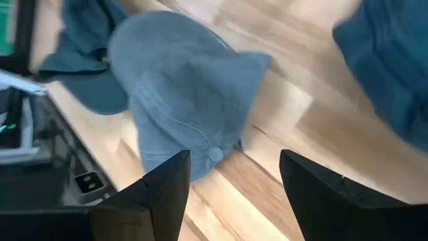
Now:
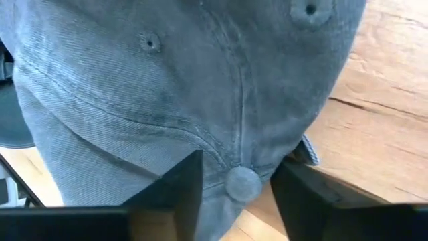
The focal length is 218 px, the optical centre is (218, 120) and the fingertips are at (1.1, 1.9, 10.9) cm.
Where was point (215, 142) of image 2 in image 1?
[207, 135]
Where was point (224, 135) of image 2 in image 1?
[212, 133]
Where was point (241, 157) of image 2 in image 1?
[217, 143]
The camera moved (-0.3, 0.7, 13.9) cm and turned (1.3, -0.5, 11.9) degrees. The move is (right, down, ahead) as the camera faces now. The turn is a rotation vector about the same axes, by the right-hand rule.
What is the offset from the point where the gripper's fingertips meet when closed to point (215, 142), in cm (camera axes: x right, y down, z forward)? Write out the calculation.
Same point in image 1: (207, 135)
Lens distortion: small
Corrected for the turn = (207, 135) rotated by (-1.3, 0.5, -11.9) degrees = (213, 142)
Parallax in x = 213 − 215 = -2 px, too small to triangulate
Depth ≈ 9.7 cm
Right of the camera = (x − centre x) × depth / focal length = (215 − 218) × 9.7 / 218 = -0.1 cm
Down from the camera = (y − centre y) × depth / focal length = (142 − 120) × 9.7 / 218 = 1.0 cm
Offset = (right, down, depth) − fingertips = (-0.1, 1.0, 9.7) − (1.1, 1.9, 10.9) = (-1.2, -0.9, -1.2) cm
Is that point where the fingertips would close? maybe
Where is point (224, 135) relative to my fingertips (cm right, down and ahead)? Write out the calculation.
Same point in image 1: (212, 133)
Lens distortion: small
Corrected for the turn = (212, 133) rotated by (-1.3, 0.5, -11.9) degrees = (217, 139)
Parallax in x = 217 − 224 = -7 px, too small to triangulate
Depth ≈ 9.4 cm
Right of the camera = (x − centre x) × depth / focal length = (224 − 218) × 9.4 / 218 = 0.3 cm
Down from the camera = (y − centre y) × depth / focal length = (135 − 120) × 9.4 / 218 = 0.6 cm
Offset = (right, down, depth) − fingertips = (0.3, 0.6, 9.4) − (1.1, 1.9, 10.9) = (-0.8, -1.3, -1.5) cm
Is that point where the fingertips would close? maybe
